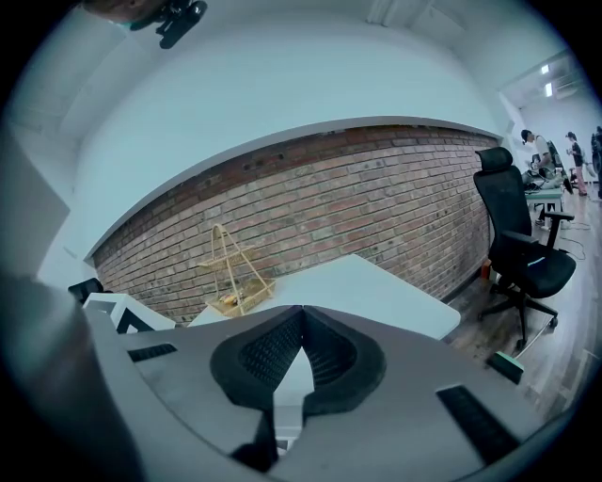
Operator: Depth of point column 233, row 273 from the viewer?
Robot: The depth is 29.6 inches.
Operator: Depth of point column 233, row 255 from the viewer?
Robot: The depth is 18.6 inches.
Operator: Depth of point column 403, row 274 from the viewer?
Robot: The depth is 31.1 inches.
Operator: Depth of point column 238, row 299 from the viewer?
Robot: The depth is 16.6 inches.
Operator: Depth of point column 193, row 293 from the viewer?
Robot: The depth is 29.8 inches.
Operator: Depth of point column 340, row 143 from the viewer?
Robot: The depth is 27.7 inches.
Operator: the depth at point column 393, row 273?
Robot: Close to 30.9 inches.
